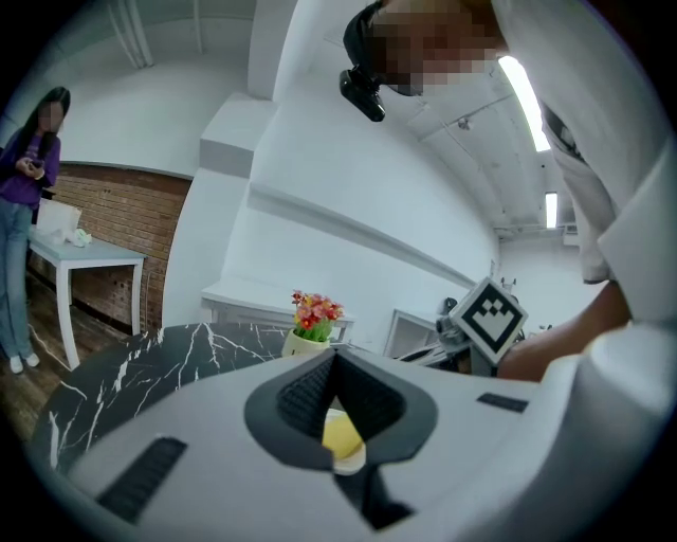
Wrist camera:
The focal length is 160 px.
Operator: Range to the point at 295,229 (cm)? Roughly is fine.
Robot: 130 centimeters.
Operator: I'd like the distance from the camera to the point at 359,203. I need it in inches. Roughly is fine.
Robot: 53 inches.
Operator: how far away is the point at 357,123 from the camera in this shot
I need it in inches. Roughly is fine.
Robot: 51 inches.
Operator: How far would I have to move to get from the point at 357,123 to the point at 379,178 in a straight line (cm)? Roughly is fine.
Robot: 66 centimeters.
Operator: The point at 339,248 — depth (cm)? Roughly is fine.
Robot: 146 centimeters.
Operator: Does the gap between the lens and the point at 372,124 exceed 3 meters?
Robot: No.
